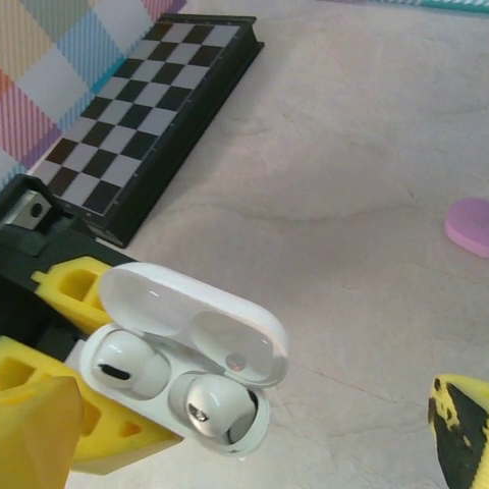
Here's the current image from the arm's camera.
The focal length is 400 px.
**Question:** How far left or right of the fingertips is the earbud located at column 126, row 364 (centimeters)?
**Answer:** 3.6 left

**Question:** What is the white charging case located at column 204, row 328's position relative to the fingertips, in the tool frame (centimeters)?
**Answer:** 1.4 left / 0.4 up / 2.0 forward

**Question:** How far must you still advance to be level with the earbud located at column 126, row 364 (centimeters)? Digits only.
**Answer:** 1.9

